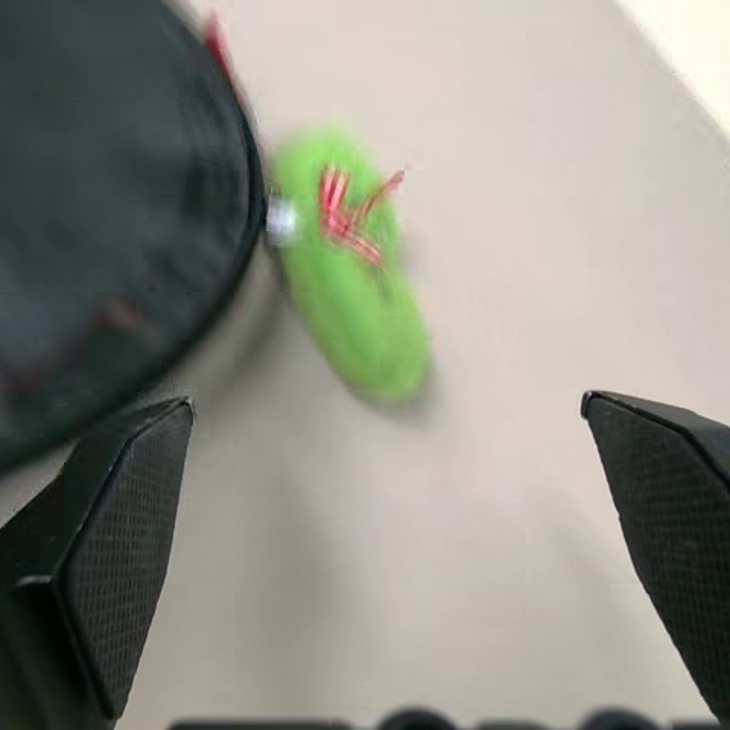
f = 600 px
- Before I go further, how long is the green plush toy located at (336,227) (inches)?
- 3.6 in
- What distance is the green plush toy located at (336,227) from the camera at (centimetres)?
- 18.9 cm
